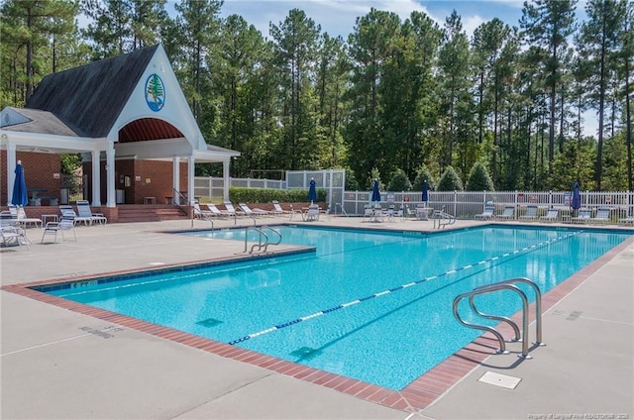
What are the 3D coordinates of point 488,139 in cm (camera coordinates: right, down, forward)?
(1739, -717, 4822)

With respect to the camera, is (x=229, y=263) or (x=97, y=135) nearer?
(x=229, y=263)

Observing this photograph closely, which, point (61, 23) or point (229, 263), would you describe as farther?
point (61, 23)

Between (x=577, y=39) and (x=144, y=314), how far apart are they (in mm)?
37108

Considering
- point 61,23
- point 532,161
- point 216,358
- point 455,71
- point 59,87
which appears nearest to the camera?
point 216,358

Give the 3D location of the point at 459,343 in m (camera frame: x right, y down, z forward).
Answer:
(1.76, 1.65, 5.89)

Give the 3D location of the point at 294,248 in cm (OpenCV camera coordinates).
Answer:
(-59, 101, 1257)

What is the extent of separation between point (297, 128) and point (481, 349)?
123 ft

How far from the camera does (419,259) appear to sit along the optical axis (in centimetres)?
1270

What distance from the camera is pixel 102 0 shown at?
34000mm

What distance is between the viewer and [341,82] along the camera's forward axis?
48844 millimetres

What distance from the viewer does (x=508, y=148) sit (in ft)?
157

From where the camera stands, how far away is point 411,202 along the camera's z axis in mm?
27312

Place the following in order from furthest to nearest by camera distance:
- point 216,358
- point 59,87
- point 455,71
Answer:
point 455,71
point 59,87
point 216,358

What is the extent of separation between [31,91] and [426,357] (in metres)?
34.7

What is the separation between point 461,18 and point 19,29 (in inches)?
1339

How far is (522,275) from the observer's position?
1035 centimetres

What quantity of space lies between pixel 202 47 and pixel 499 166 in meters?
33.5

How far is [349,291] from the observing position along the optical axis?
8.70m

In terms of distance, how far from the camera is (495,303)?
7.80 m

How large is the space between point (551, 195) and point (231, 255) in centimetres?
1889

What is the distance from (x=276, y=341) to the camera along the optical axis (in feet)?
19.4

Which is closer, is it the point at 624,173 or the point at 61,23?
the point at 61,23
